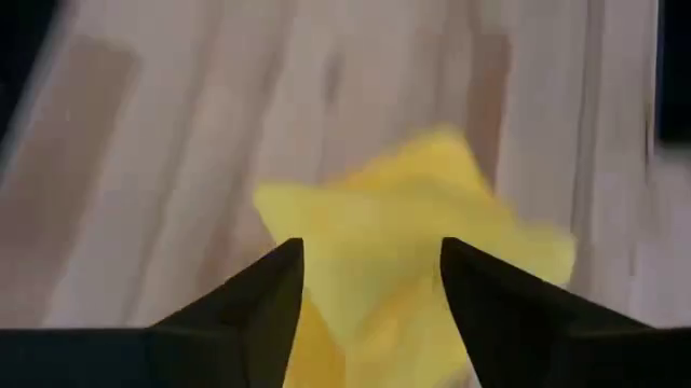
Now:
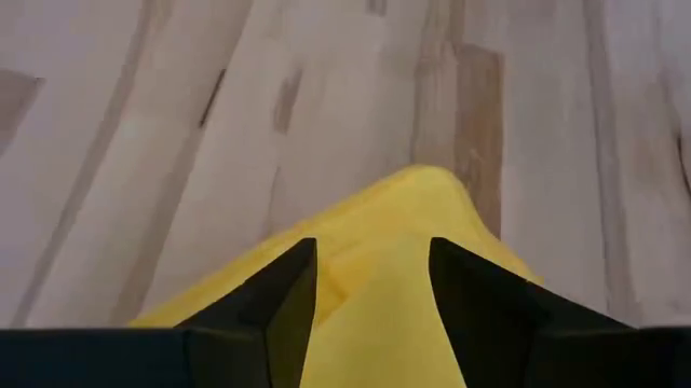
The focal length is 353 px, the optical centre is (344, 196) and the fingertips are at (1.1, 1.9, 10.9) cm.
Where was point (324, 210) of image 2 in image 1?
[362, 168]
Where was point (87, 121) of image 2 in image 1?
[179, 92]
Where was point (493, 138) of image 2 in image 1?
[498, 104]
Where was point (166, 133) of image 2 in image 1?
[240, 103]
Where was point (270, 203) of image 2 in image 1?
[322, 158]
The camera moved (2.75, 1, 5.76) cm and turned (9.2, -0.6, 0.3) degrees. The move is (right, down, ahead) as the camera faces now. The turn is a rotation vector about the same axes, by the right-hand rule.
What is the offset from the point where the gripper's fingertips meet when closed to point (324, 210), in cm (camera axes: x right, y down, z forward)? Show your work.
In image 1: (362, 168)
Lens distortion: small
Without the rotation = (362, 168) rotated by (-9.2, 0.6, -0.3) degrees = (366, 225)
Shift in x = 366 - 324 = 42 px
Pixels from centre = 366 - 344 = 22 px
Depth = (focal length * move right - pixels from centre * move ahead) / shift = (353 * 2.75 - 22 * 5.76) / 42 = (970.75 - 126.72) / 42 = 844.03 / 42 = 20.1 cm
Right of the camera = (x - centre x) * depth / focal length = (324 - 344) * 20.1 / 353 = -1.1 cm
Down from the camera = (y - centre y) * depth / focal length = (210 - 196) * 20.1 / 353 = 0.8 cm
Offset = (right, down, depth) - fingertips = (-1.1, 0.8, 20.1) - (1.1, 1.9, 10.9) = (-2.2, -1.1, 9.2) cm
Between the fingers? no
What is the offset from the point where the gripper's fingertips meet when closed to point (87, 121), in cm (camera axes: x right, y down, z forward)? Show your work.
In image 1: (179, 92)
Lens distortion: small
Without the rotation = (179, 92) rotated by (-9.2, 0.6, -0.3) degrees = (188, 152)
Shift in x = 188 - 87 = 101 px
Pixels from centre = 188 - 344 = -156 px
Depth = (focal length * move right - pixels from centre * move ahead) / shift = (353 * 2.75 - (-156) * 5.76) / 101 = (970.75 - (-898.56)) / 101 = 1869.31 / 101 = 18.5 cm
Right of the camera = (x - centre x) * depth / focal length = (87 - 344) * 18.5 / 353 = -13.5 cm
Down from the camera = (y - centre y) * depth / focal length = (121 - 196) * 18.5 / 353 = -3.9 cm
Offset = (right, down, depth) - fingertips = (-13.5, -3.9, 18.5) - (1.1, 1.9, 10.9) = (-14.6, -5.8, 7.6) cm
Between the fingers? no
